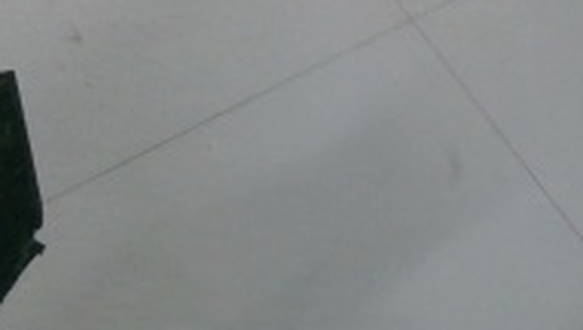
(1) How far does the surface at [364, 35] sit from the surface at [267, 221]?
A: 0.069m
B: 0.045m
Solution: A
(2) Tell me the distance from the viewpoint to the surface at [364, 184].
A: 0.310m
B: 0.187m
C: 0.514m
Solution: B
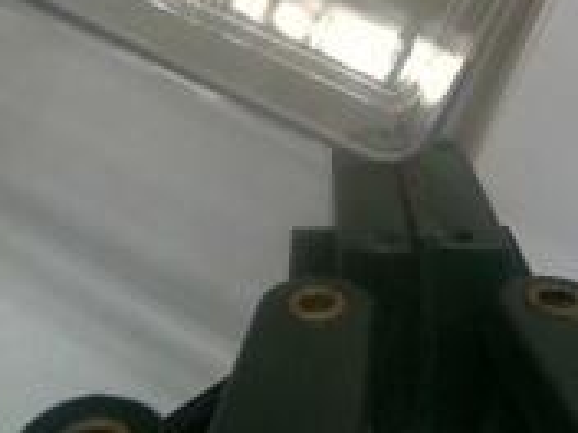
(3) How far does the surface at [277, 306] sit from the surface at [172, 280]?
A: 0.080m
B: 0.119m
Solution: B
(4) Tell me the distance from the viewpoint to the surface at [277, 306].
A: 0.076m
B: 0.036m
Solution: A
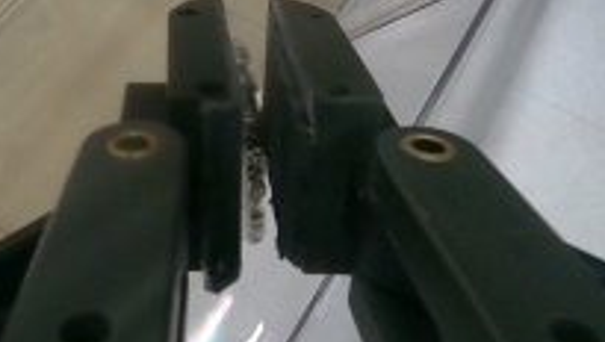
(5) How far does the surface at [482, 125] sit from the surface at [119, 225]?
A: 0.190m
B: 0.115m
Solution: A
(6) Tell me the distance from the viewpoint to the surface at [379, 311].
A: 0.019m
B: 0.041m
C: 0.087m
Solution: C
